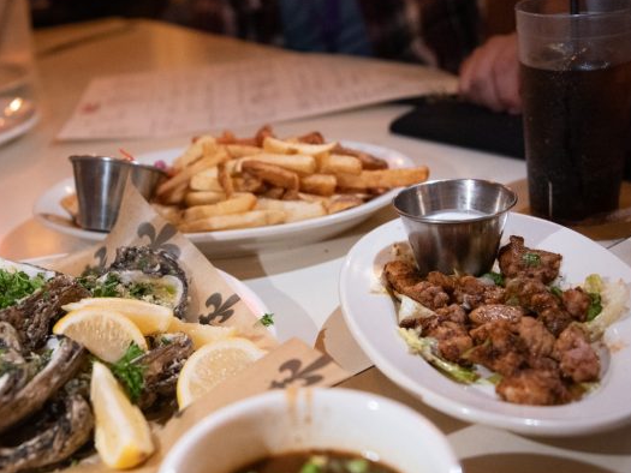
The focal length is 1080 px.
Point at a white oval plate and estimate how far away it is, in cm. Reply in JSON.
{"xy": [234, 237], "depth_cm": 71.3}
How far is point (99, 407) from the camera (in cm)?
53.9
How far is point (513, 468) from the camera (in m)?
0.522
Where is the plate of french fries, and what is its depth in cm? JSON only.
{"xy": [257, 191], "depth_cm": 78.3}
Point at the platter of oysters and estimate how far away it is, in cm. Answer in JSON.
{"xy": [0, 372], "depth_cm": 53.7}
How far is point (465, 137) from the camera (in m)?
0.889
